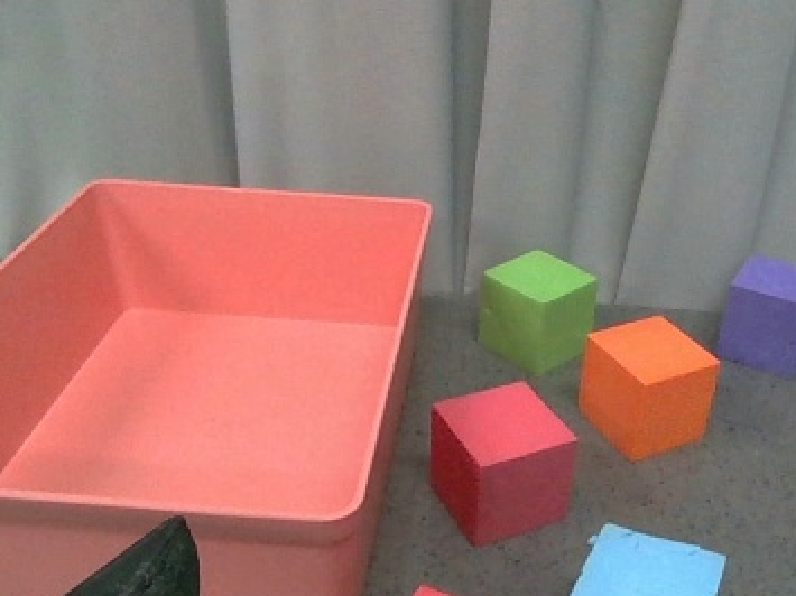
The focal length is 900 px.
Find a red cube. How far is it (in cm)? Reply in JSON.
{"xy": [501, 449], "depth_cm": 47.1}
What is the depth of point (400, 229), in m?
0.630
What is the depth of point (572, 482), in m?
0.499
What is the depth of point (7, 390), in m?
0.519
